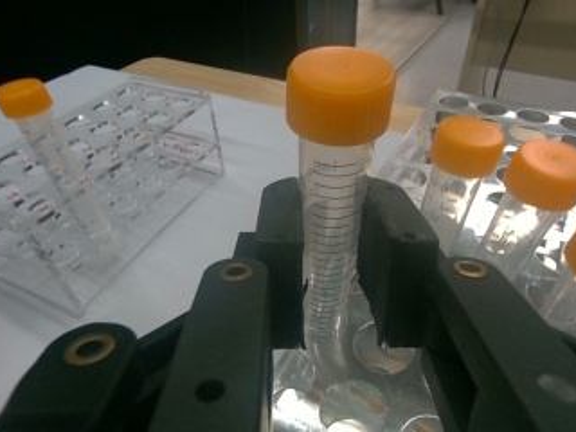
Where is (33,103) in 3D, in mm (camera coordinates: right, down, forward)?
(-117, -52, 183)

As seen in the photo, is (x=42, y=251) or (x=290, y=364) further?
(x=42, y=251)

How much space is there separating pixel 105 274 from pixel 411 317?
223 millimetres

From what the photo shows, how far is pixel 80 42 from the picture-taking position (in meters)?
1.034

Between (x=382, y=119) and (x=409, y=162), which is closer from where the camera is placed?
(x=382, y=119)

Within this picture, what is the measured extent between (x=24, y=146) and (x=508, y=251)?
0.887ft

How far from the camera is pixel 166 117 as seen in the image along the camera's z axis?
268mm

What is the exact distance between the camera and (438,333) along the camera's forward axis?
74 millimetres

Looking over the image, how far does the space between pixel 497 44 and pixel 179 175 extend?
1.377 meters

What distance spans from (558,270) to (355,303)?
81 millimetres

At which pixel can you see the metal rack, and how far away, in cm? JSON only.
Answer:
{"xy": [515, 108], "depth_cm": 24.1}

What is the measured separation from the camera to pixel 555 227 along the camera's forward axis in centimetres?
16.0

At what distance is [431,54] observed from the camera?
2433 mm

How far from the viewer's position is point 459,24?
2.887m

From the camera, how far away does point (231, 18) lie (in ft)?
4.415

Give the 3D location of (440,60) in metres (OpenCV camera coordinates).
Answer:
(0.943, -0.963, 2.377)

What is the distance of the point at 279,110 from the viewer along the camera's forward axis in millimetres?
412

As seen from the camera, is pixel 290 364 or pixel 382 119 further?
pixel 290 364
